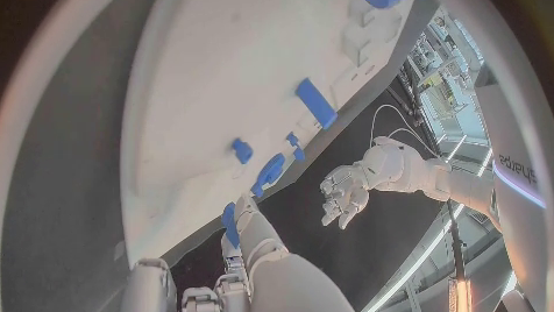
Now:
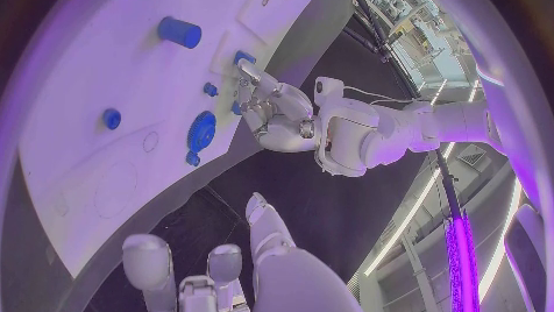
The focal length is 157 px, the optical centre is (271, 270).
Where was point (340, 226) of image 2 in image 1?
[351, 266]
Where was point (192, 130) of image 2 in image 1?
[266, 167]
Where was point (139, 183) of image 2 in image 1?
[215, 203]
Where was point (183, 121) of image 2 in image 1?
[264, 158]
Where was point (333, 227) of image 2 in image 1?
[345, 266]
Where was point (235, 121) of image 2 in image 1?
[291, 162]
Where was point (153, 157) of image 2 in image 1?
[234, 183]
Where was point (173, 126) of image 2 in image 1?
[257, 161]
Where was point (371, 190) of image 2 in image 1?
[384, 237]
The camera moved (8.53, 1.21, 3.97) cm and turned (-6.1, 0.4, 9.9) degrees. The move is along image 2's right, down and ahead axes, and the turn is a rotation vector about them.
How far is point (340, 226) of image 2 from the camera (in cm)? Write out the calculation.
Same point in image 1: (351, 266)
Lens distortion: too large to triangulate
Depth ~ 112.9 cm
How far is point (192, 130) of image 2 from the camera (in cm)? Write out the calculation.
Same point in image 1: (266, 167)
Lens distortion: too large to triangulate
Depth ~ 18.5 cm
